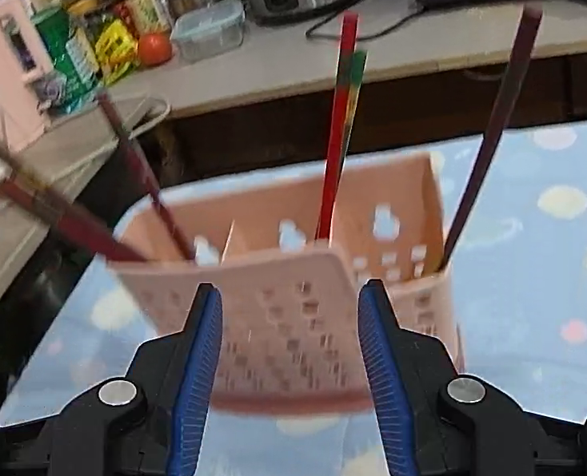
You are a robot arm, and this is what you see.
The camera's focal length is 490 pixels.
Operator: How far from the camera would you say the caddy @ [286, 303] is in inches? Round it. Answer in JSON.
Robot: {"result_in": 10}
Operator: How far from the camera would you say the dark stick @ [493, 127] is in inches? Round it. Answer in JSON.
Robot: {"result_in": 7}
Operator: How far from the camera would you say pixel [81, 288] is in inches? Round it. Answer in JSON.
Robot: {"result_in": 20}
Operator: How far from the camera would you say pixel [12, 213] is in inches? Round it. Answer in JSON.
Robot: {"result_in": 22}
